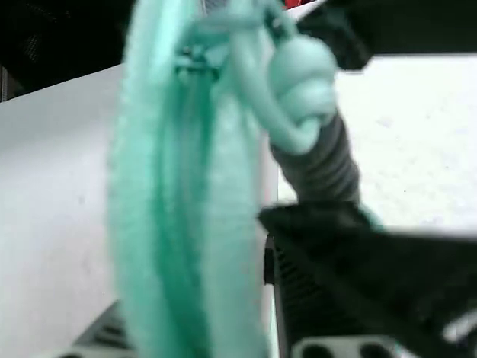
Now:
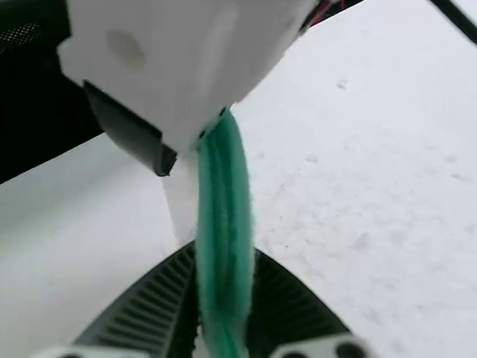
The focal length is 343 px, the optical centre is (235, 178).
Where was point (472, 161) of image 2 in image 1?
out of view
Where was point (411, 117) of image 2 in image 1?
out of view
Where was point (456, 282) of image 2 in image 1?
out of view
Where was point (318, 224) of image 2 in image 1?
[385, 204]
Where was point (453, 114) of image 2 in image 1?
out of view
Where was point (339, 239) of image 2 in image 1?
[407, 226]
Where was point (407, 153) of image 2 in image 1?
out of view
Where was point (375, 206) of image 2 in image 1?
[456, 197]
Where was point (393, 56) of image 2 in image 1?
out of view
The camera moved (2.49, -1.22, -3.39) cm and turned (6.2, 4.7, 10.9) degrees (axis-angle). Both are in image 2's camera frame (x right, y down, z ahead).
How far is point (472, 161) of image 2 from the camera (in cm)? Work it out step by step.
Match in image 1: out of view, so can't triangulate
Depth ~ 33.4 cm
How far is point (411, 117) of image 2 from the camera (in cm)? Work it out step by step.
Match in image 1: out of view, so can't triangulate
Depth ~ 38.7 cm
